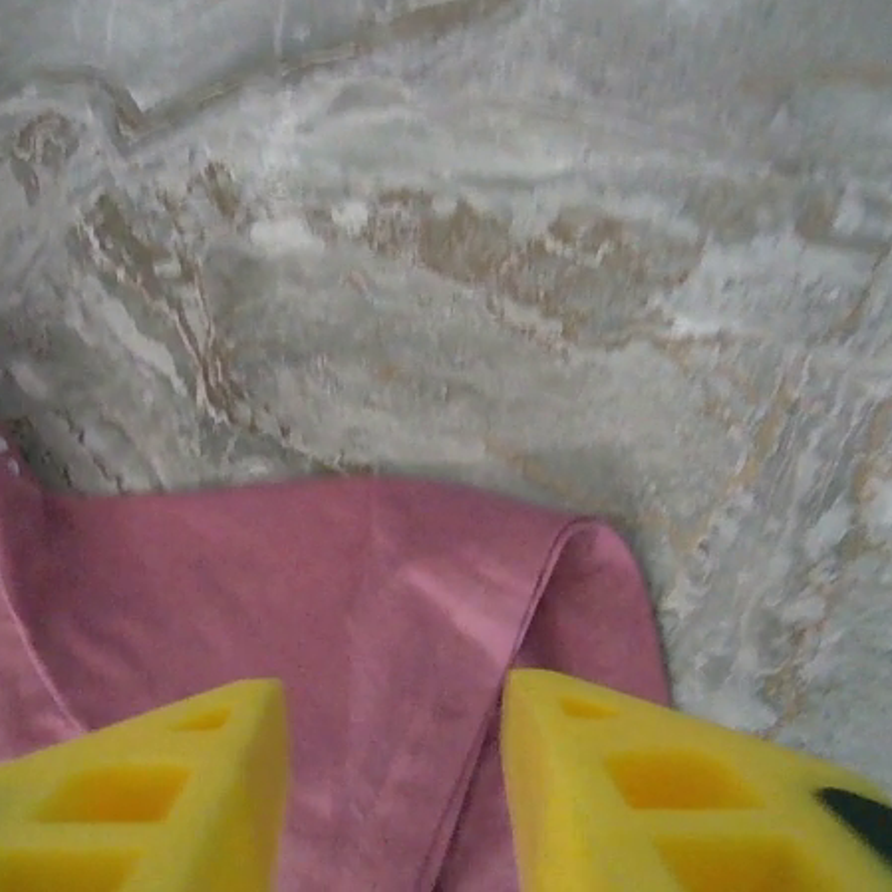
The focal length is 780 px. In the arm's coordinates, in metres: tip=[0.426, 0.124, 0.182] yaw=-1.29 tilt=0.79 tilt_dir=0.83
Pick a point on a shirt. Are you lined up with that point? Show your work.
Shirt: at (249, 577)
Spot straight below the gripper: (639, 630)
Error right in the picture ≈ -0.142 m
Error up in the picture ≈ 0.018 m
Picture right, in the arm's axes = (cos(yaw), sin(yaw)) = (cos(-1.29), sin(-1.29)) = (0.277, -0.961)
Picture up, in the arm's axes = (-sin(yaw), cos(yaw)) = (0.961, 0.277)
Move = error right * picture right + error up * picture up = -0.142 * (0.277, -0.961) + 0.018 * (0.961, 0.277) = (-0.022, 0.141) m
Goal = tip + move = (0.426, 0.124) + (-0.022, 0.141) = (0.404, 0.265) m
Length of the move = sqrt((-0.022)^2 + 0.141^2) = 0.143 m
Lined up (within 0.02 m)? 0.143 >= 0.02, so no
